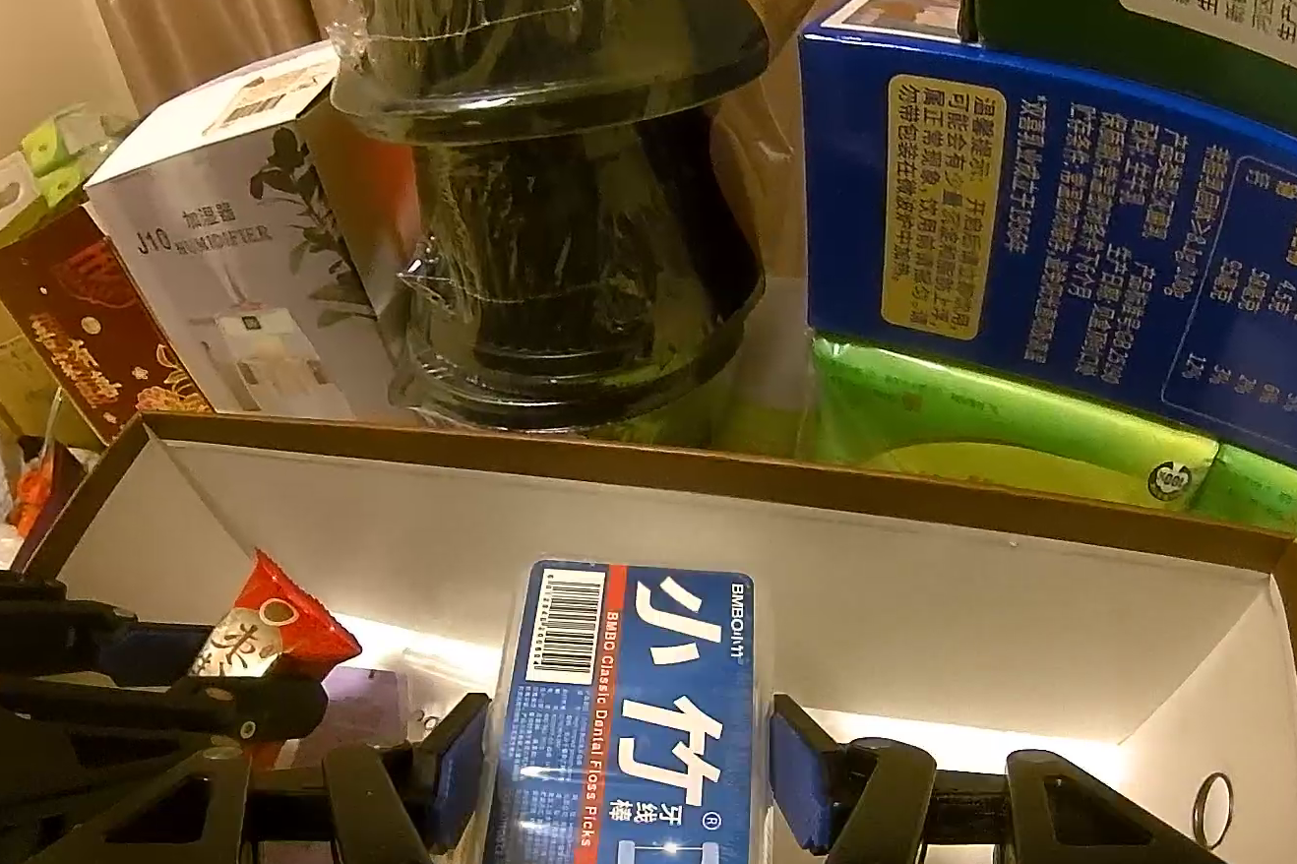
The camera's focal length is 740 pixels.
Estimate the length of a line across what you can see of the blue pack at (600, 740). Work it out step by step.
Real span ≈ 4.4 cm
Edges: (501, 733), (755, 752)
Span in pixels = √((755 − 501)² + (752 − 733)²) = 255 px
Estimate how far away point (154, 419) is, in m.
0.209
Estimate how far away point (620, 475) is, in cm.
16.6
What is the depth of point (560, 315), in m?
0.210
